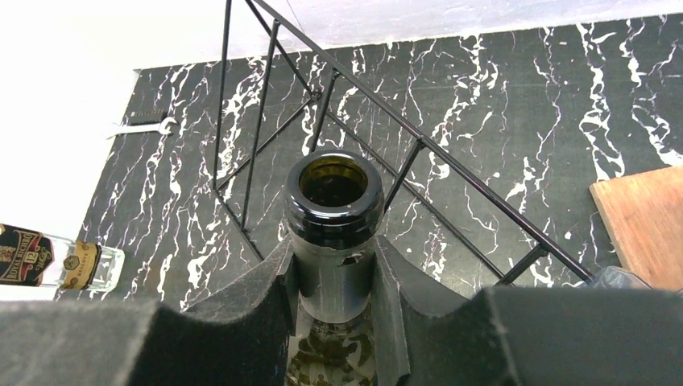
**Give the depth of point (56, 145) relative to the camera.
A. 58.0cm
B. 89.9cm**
A. 58.0cm

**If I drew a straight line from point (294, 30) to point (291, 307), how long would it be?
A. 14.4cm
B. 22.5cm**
B. 22.5cm

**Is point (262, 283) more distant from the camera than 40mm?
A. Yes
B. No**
A. Yes

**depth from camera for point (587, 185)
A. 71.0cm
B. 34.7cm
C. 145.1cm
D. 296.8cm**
B. 34.7cm

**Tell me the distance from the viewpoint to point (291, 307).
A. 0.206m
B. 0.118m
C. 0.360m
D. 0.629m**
B. 0.118m

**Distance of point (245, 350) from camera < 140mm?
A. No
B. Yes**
B. Yes

